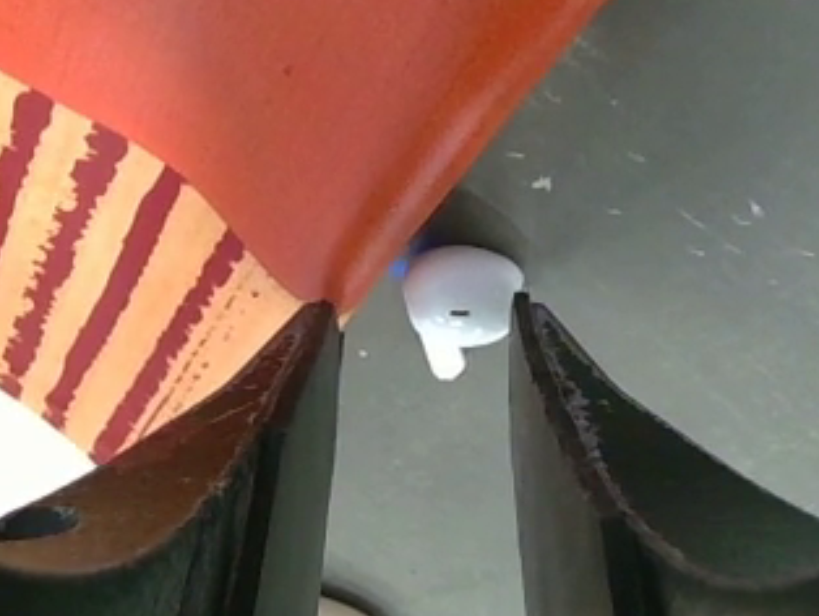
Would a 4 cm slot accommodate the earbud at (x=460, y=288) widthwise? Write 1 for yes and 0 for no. 1
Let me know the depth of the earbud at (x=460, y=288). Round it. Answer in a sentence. The camera is separated from the earbud at (x=460, y=288) by 6 in.
